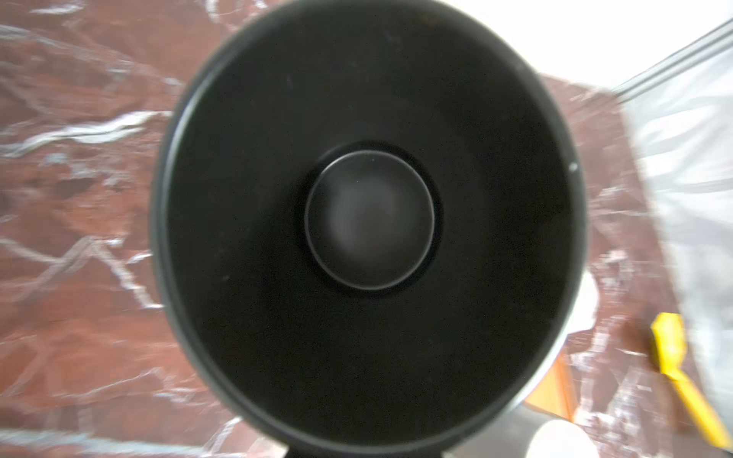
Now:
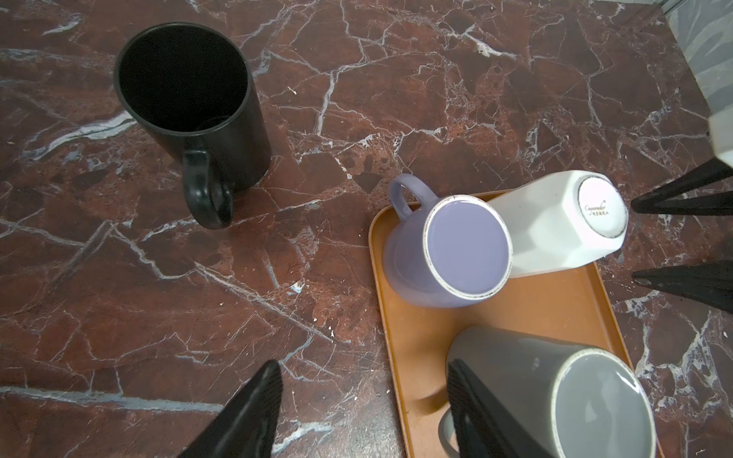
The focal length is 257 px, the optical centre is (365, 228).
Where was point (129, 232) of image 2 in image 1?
[113, 252]
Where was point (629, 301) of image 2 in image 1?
[574, 355]
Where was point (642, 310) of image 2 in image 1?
[583, 364]
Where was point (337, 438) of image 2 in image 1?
out of view
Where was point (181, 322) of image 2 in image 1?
[163, 356]
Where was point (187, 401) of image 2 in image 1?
[161, 443]
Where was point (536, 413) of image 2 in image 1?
out of view
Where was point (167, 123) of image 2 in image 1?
hidden
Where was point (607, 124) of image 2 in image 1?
hidden
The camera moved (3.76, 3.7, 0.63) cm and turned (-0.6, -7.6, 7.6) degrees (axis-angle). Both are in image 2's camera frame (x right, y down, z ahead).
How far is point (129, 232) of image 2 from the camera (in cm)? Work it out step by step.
In image 1: (113, 252)
Lens distortion: small
With the camera's turn undone = (113, 252) rotated by (0.6, 7.6, -7.6) degrees = (177, 274)
Shift in x = 177 − 129 = 48 px
Pixels from centre = 177 − 365 = -188 px
Depth = (focal length × move right − pixels from centre × move ahead) ÷ shift = (257 × 3.76 − (-188) × 0.63) ÷ 48 = (966.32 − (-118.44)) ÷ 48 = 1084.76 ÷ 48 = 22.6 cm
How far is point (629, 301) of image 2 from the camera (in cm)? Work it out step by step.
In image 1: (574, 355)
Lens distortion: small, but non-square pixels can throw off triangulation
Depth ≈ 32.2 cm
